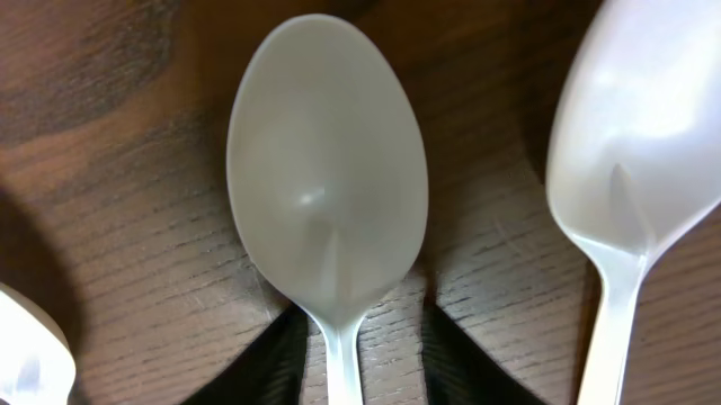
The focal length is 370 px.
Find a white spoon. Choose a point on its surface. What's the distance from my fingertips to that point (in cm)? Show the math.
Where the fingertips would meet: pixel (356, 335), depth ≈ 9.5 cm
White spoon: pixel (329, 178), depth ≈ 7.7 cm
Forward = object depth − fingertip depth = 7.7 − 9.5 = -1.8 cm
Right of the fingertips ≈ -0.6 cm
Down from the fingertips ≈ -4.0 cm
Straight-line distance = √(forward² + right² + down²) = √((-1.8)² + (-0.6)² + (-4.0)²) = 4.4 cm
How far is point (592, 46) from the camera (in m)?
0.065
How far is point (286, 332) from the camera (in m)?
0.076
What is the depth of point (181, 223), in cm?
8.5
